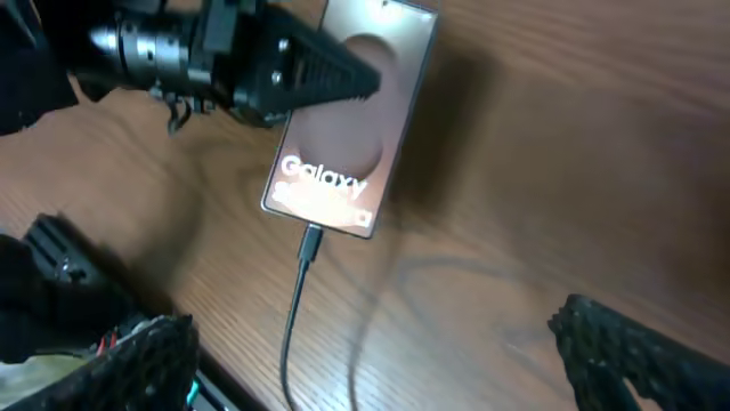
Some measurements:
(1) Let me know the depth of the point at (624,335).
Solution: 7 centimetres
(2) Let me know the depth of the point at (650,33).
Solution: 32 centimetres
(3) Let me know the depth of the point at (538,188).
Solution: 30 centimetres
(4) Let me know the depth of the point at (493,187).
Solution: 32 centimetres
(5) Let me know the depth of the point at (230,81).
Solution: 21 centimetres
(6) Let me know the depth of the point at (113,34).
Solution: 21 centimetres
